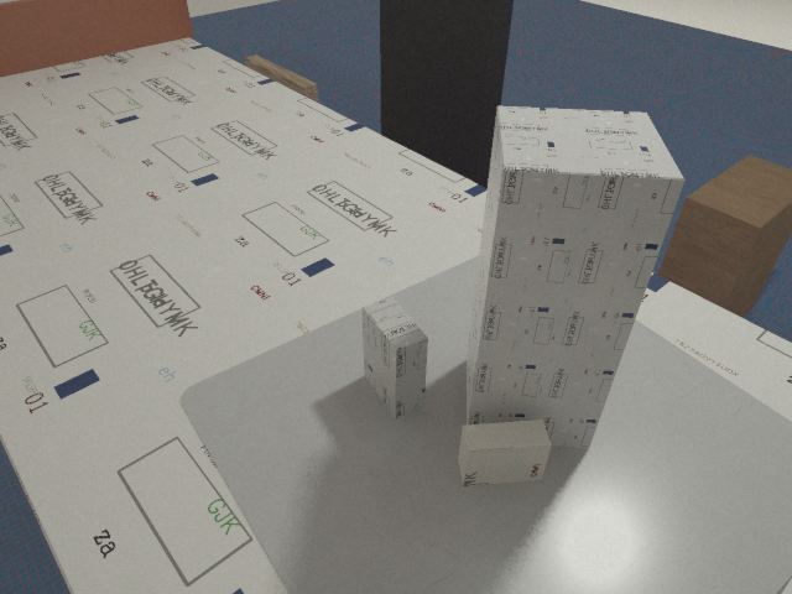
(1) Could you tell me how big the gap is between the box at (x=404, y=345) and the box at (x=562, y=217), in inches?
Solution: 1.4
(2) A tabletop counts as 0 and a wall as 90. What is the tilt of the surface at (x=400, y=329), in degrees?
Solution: 0
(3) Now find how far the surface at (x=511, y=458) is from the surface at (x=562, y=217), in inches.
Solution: 7.4
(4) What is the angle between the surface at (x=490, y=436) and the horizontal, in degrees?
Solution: 0
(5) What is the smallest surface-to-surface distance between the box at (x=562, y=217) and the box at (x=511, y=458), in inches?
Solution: 0.4
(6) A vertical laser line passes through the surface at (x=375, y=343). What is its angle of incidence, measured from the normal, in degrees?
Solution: 90
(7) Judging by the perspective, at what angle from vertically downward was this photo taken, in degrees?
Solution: 50
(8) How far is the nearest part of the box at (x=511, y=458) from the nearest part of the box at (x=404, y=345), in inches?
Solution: 2.4
